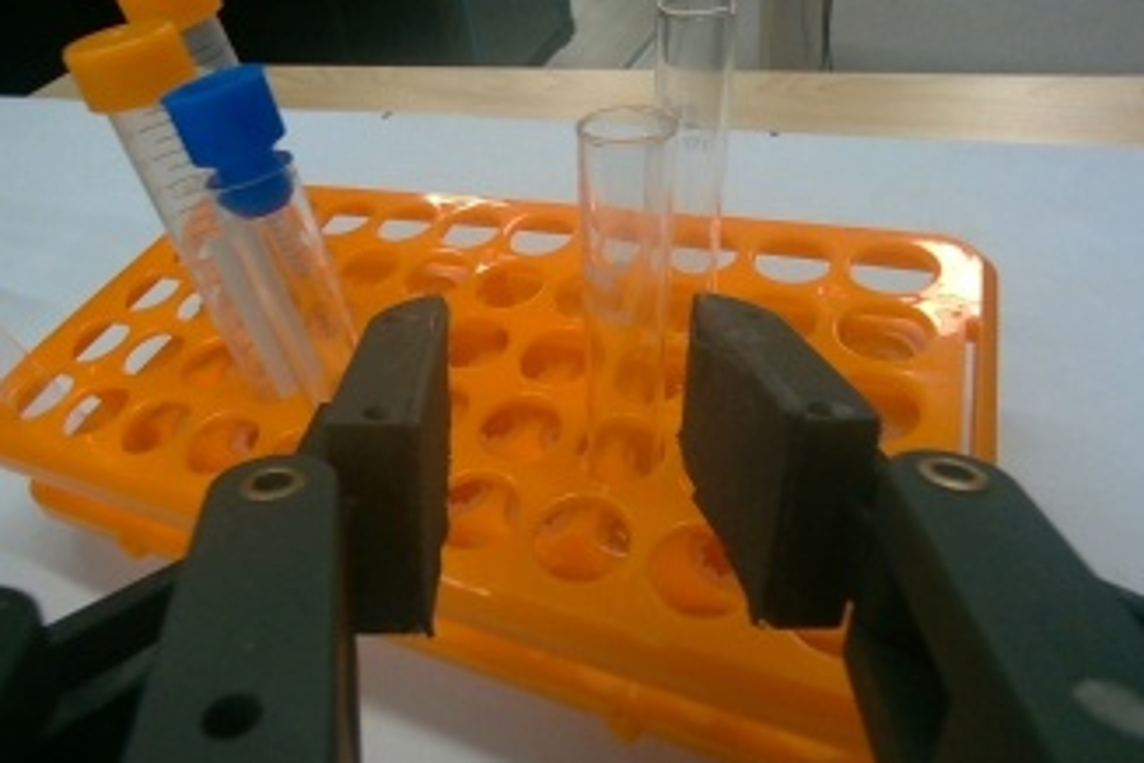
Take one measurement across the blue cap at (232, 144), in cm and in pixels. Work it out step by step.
True size ≈ 1.4 cm
Edge pixels: (196, 163), (281, 121)
Size in the image = √((281 − 196)² + (163 − 121)²) = 95 px
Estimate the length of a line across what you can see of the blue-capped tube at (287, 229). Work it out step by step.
True size ≈ 1.5 cm
Edge pixels: (232, 249), (318, 219)
Size in the image = √((318 − 232)² + (249 − 219)²) = 91 px
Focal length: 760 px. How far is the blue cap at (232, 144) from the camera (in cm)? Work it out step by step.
Distance from the camera = focal length × true size / size in the image = 760 × 1.4 / 95 = 11.2 cm
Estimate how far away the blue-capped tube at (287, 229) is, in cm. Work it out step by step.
Distance from the camera = focal length × true size / size in the image = 760 × 1.5 / 91 = 12.5 cm
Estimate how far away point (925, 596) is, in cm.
6.4
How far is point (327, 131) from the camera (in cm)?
40.9
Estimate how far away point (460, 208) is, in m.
0.233
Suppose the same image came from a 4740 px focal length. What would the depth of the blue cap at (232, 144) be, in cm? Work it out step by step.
Distance from the camera = focal length × true size / size in the image = 4740 × 1.4 / 95 = 69.9 cm
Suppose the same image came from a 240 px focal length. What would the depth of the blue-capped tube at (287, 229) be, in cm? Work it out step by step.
Distance from the camera = focal length × true size / size in the image = 240 × 1.5 / 91 = 4.0 cm
